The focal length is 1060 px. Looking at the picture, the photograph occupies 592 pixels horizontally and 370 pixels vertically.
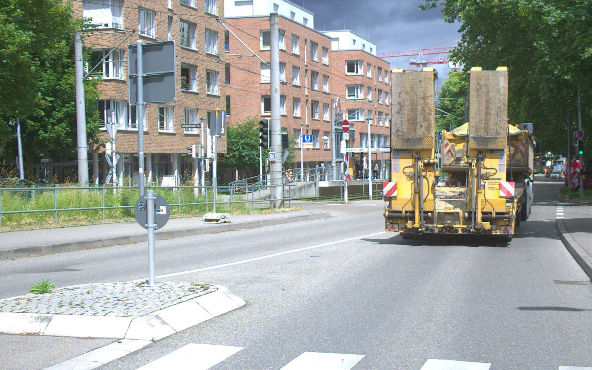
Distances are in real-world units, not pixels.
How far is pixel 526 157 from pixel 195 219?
1001 centimetres

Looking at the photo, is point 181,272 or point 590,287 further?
point 181,272

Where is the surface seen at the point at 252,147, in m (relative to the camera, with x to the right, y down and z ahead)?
(-3.04, -2.42, 77.04)

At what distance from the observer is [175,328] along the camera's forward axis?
953 centimetres

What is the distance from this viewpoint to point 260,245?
2081 centimetres

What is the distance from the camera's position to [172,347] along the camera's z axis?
29.4ft

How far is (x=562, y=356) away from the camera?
8.87 m

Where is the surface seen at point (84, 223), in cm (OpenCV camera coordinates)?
(-487, 97, 2455)

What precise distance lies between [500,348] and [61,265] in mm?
9314

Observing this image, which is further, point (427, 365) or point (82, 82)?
point (82, 82)

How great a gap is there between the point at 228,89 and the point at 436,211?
54821 mm

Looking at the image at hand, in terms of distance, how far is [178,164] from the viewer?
221 ft

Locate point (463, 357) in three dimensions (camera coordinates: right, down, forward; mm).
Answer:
(1405, 1449, 8741)

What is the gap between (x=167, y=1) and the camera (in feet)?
210

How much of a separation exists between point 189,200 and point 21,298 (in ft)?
63.1

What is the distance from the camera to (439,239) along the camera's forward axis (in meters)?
23.3

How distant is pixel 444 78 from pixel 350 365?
12726 millimetres

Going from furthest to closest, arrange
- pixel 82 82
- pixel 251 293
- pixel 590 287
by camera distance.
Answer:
1. pixel 82 82
2. pixel 590 287
3. pixel 251 293

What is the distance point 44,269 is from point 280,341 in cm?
755

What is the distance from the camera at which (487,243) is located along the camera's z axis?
2211cm

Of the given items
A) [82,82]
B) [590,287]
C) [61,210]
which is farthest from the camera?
[82,82]

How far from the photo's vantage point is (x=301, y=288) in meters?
13.7

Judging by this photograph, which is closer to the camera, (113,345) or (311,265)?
(113,345)
